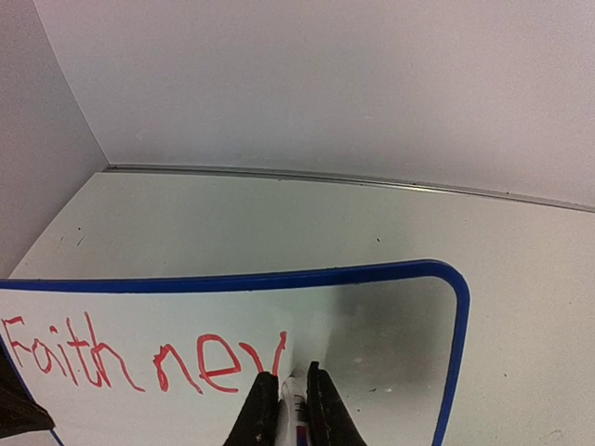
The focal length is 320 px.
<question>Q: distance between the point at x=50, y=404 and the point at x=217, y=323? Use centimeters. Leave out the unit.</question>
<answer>18.1</answer>
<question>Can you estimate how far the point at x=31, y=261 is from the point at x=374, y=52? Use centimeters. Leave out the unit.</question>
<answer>68.3</answer>
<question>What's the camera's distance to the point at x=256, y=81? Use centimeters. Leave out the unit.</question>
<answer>43.3</answer>
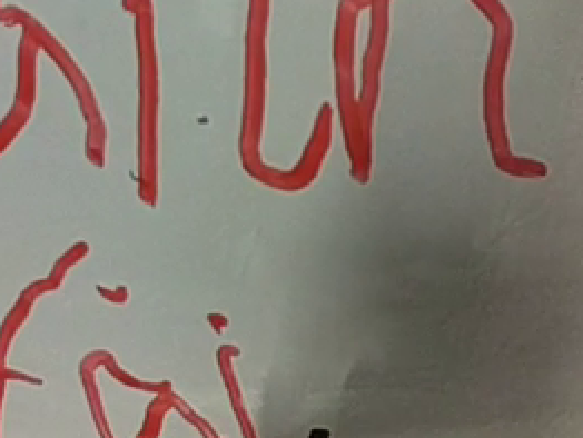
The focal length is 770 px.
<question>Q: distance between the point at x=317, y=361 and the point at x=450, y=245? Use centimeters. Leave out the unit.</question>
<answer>3.1</answer>
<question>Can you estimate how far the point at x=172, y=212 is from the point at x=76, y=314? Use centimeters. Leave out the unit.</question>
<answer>2.9</answer>
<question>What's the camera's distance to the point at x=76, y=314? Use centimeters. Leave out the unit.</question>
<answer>12.9</answer>
